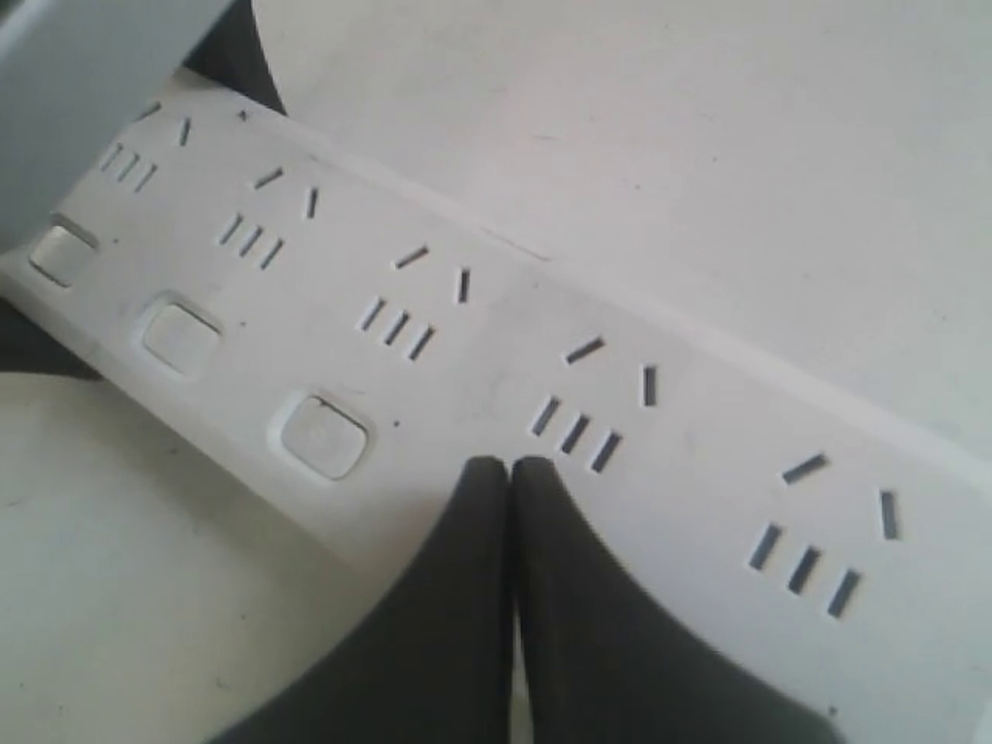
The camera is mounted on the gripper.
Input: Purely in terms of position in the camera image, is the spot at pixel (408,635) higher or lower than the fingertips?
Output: lower
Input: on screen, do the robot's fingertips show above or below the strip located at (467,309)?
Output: below
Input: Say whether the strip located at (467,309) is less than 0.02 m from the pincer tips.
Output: no
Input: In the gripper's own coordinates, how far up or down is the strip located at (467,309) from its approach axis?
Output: 0.028 m up
